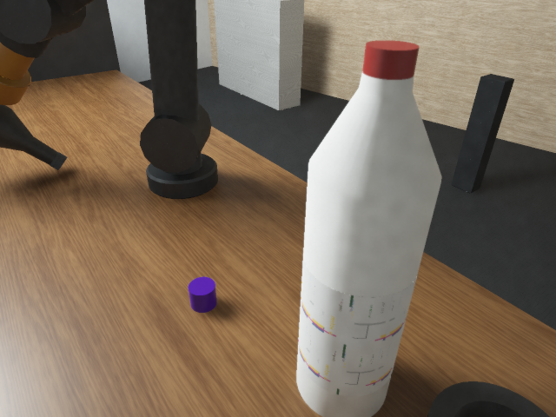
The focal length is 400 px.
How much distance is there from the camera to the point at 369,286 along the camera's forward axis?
0.27m

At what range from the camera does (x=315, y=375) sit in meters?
0.35

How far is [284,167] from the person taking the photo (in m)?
2.32

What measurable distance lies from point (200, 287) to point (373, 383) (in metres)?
0.22

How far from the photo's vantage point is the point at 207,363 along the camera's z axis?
1.356ft

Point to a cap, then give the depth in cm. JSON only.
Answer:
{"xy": [202, 294], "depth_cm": 45.6}

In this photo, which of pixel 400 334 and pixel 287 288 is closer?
pixel 400 334

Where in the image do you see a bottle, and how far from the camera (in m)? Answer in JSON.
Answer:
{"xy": [364, 237], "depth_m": 0.254}

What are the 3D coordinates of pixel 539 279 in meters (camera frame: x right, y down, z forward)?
(0.995, 0.270, 1.543)

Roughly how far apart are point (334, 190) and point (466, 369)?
11.23 inches

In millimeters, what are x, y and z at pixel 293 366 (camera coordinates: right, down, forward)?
(15, 160, 412)

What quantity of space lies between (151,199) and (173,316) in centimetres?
27.5

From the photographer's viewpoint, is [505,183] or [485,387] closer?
[485,387]

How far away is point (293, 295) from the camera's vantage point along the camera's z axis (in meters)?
0.50

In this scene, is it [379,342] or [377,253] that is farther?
[379,342]

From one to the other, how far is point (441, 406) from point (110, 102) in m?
1.08

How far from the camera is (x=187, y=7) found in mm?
560

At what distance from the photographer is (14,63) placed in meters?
0.61

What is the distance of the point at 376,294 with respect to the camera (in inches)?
10.96
